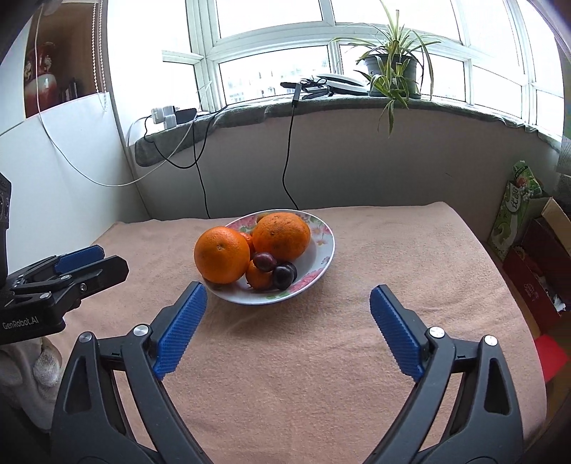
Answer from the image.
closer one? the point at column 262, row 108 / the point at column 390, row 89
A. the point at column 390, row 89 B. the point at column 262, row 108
A
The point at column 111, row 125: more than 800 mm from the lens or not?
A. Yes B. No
B
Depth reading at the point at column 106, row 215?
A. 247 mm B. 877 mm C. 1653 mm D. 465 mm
D
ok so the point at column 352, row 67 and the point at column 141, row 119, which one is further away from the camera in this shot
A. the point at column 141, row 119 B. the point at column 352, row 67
B
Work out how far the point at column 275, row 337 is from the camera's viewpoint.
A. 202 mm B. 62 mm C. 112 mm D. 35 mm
A
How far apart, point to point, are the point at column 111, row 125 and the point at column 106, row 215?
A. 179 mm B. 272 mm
B
